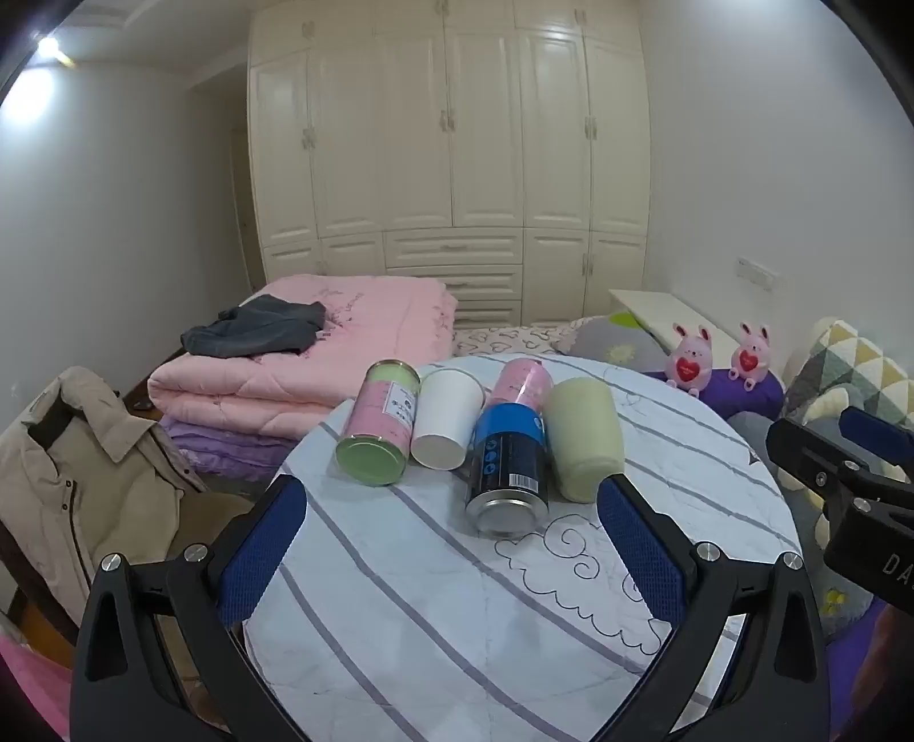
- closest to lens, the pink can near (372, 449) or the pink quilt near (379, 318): pink can
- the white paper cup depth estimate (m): 0.35
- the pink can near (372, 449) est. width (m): 0.06
